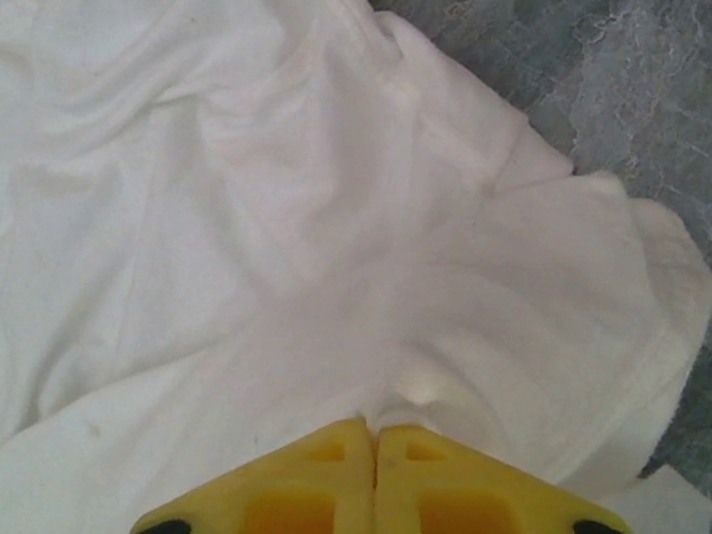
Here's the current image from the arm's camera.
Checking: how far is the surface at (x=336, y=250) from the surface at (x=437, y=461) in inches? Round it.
7 inches
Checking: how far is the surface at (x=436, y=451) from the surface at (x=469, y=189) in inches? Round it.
6 inches
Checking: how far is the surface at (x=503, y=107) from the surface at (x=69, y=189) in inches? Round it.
8 inches
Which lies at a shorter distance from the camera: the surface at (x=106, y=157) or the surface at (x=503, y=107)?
the surface at (x=503, y=107)
